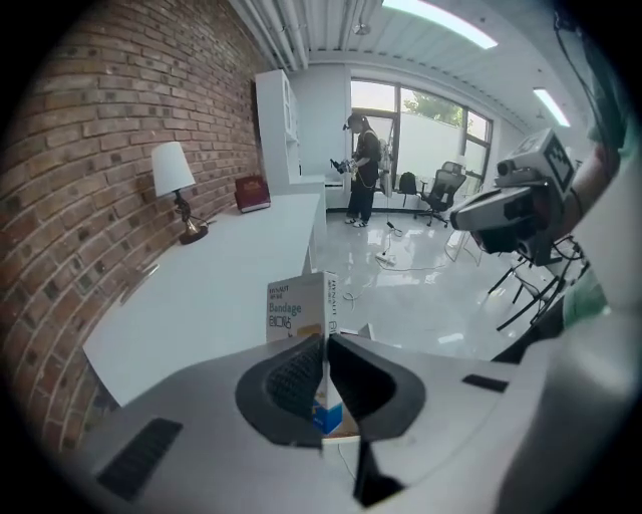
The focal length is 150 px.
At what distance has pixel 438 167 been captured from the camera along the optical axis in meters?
2.37

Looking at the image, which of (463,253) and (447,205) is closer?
(463,253)

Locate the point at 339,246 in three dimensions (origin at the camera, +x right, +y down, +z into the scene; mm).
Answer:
(190, -142, 1811)

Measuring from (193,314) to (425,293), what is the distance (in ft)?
4.80

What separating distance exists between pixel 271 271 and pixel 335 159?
8.467ft

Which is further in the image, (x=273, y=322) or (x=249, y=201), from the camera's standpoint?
(x=249, y=201)

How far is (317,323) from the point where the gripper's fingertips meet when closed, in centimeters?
1.3

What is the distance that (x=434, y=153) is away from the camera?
2.23 m

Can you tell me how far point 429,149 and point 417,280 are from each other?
2800 mm

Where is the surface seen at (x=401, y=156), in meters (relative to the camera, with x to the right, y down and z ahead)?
(1.492, -1.961, 2.377)

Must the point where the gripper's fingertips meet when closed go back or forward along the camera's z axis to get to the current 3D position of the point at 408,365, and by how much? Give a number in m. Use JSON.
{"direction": "back", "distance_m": 0.052}

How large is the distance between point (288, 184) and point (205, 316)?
1461 millimetres

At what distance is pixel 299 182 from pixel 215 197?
3.020ft

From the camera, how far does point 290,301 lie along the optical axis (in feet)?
0.41

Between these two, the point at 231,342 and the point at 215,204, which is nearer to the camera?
the point at 231,342

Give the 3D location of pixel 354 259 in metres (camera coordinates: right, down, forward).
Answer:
(0.327, 0.015, 1.582)

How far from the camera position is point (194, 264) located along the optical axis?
36.9cm

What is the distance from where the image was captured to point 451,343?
0.75 metres

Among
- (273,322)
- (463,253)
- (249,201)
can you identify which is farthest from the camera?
(463,253)

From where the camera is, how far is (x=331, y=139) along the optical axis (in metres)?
2.07

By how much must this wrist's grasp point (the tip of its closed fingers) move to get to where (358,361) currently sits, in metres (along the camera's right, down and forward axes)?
(0.012, 0.006, -0.034)

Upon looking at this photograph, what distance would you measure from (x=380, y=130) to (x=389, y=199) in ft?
4.41

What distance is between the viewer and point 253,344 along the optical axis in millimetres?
199

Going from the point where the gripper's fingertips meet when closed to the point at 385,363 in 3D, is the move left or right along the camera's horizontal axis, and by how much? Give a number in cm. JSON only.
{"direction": "right", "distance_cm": 2.3}

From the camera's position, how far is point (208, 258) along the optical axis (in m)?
0.39

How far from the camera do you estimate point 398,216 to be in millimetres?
2602

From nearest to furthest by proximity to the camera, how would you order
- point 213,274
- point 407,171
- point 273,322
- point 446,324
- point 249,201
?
1. point 273,322
2. point 213,274
3. point 249,201
4. point 446,324
5. point 407,171
